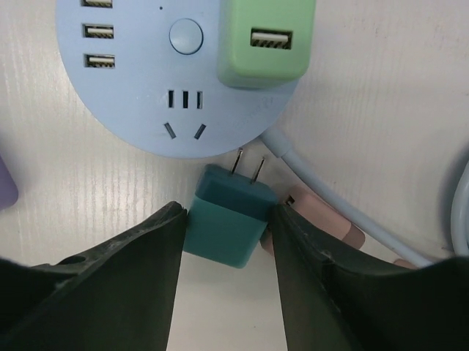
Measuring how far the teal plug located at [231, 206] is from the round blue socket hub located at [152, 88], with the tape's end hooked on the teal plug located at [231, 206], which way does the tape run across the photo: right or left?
left
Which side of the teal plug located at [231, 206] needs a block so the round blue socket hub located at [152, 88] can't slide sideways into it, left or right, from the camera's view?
left
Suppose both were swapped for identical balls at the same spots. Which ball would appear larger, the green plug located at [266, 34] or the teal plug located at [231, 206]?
the green plug
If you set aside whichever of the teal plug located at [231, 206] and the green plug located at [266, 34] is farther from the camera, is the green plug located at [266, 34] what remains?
yes
